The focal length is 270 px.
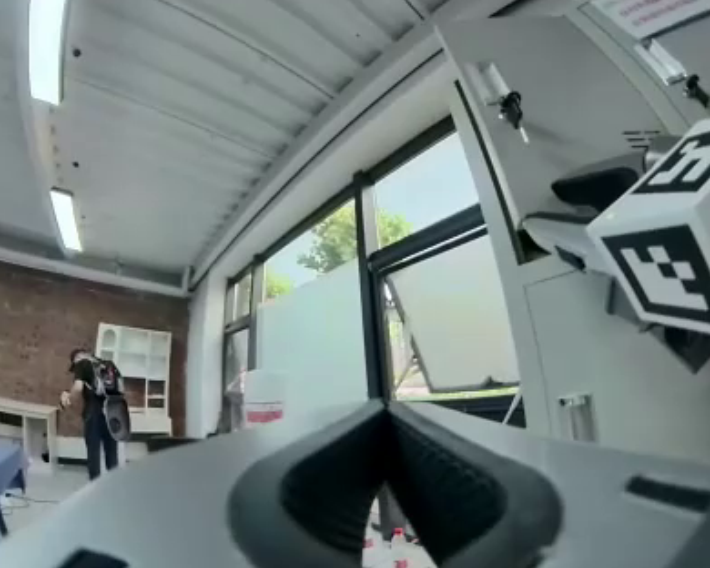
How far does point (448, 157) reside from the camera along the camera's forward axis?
1.405m

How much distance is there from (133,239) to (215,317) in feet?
4.662

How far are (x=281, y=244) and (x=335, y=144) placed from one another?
52.10 inches

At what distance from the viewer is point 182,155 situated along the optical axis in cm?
187.9

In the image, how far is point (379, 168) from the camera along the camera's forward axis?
1.761m

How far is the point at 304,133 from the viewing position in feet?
5.745

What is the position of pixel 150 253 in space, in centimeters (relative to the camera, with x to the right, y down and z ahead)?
(-281.2, -37.0, 336.4)

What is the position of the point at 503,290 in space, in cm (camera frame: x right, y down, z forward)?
(20.2, 1.1, 34.3)

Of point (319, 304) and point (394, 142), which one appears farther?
point (319, 304)

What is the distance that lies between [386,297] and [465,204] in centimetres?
67.2

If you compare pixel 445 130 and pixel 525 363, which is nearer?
pixel 525 363

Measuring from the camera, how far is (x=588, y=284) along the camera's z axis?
0.259 m

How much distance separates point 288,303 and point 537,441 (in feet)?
7.860

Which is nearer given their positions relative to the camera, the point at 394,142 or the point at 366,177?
the point at 394,142

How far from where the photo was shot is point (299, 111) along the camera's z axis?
1.638m

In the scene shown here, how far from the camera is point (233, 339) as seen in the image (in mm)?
3223

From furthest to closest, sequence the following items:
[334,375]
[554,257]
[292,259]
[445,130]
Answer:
1. [292,259]
2. [334,375]
3. [445,130]
4. [554,257]

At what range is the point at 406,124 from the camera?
4.707ft

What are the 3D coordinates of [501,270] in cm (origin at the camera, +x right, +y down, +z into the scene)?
(20.3, -1.7, 34.9)

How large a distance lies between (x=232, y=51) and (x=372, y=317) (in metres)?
1.681

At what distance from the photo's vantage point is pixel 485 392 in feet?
3.768

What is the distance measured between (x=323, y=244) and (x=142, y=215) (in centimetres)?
207.2

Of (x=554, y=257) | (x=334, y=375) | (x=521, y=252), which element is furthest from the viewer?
(x=334, y=375)
